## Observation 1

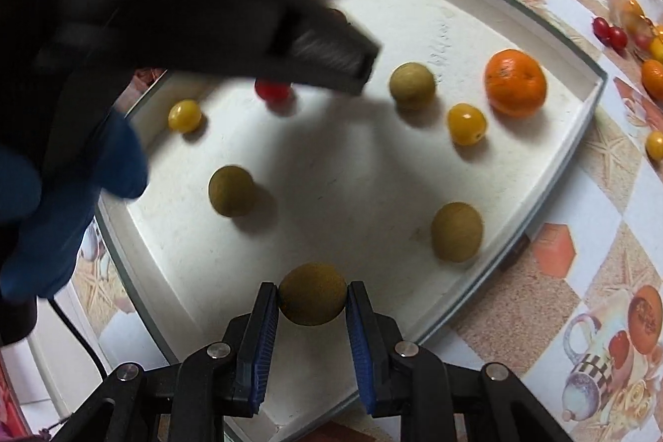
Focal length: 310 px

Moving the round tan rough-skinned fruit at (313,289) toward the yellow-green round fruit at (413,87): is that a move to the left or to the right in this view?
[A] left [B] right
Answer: [B]
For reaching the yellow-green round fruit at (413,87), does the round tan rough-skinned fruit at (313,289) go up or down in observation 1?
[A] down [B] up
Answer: [B]
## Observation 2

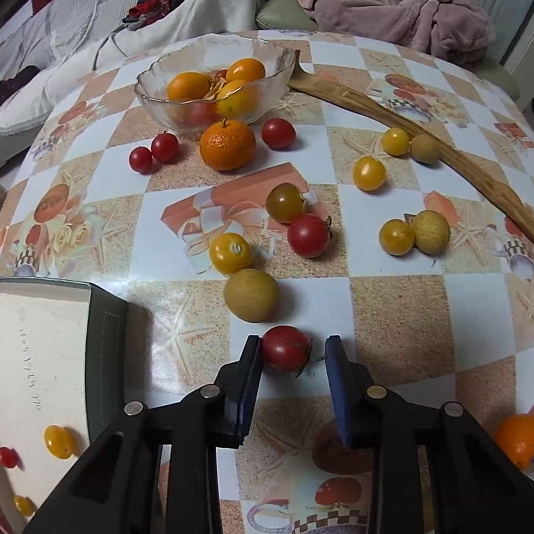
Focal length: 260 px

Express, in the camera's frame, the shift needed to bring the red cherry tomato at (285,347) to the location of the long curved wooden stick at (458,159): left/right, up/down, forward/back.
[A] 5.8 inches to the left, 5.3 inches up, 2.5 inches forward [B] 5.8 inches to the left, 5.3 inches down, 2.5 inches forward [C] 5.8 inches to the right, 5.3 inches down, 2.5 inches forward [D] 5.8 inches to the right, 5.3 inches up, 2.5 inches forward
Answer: [D]
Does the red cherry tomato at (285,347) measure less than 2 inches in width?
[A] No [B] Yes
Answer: [B]
